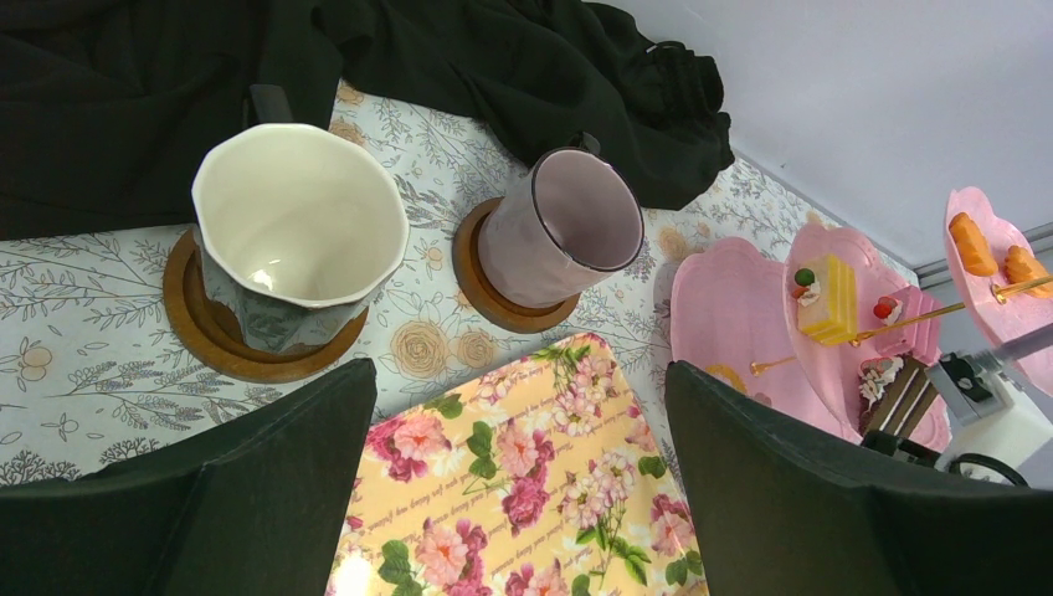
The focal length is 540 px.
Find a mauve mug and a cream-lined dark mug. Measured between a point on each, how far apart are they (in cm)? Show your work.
Mauve mug: pixel (539, 232), depth ≈ 31.9 cm
Cream-lined dark mug: pixel (301, 235), depth ≈ 29.5 cm
Difference across the image ≈ 13.3 cm
Depth difference = 31.9 - 29.5 = 2.4 cm
Distance = √(difference across the image² + depth difference²) = √(13.3² + 2.4²) = 13.5 cm
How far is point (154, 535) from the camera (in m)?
0.061
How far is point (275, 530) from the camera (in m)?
0.090
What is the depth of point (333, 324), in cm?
23.7
